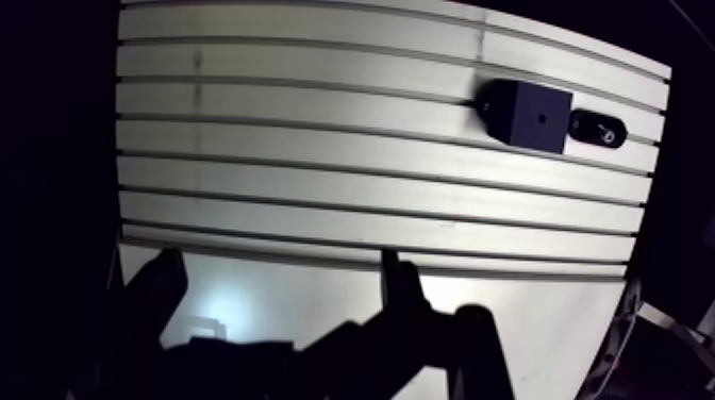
farther one between the surface at (x=291, y=76) and the surface at (x=378, y=272): the surface at (x=378, y=272)
farther one between the surface at (x=489, y=247) and the surface at (x=555, y=56): the surface at (x=489, y=247)
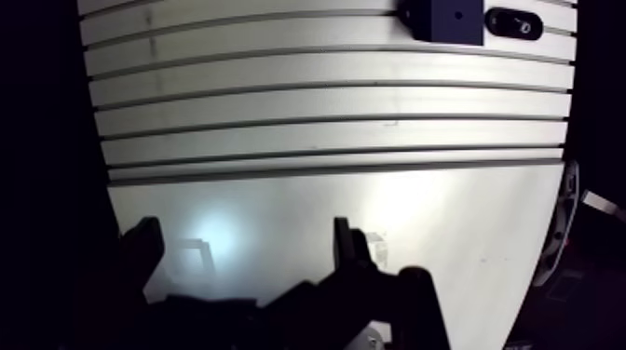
farther one between the surface at (x=453, y=25) and the surface at (x=510, y=170): the surface at (x=510, y=170)
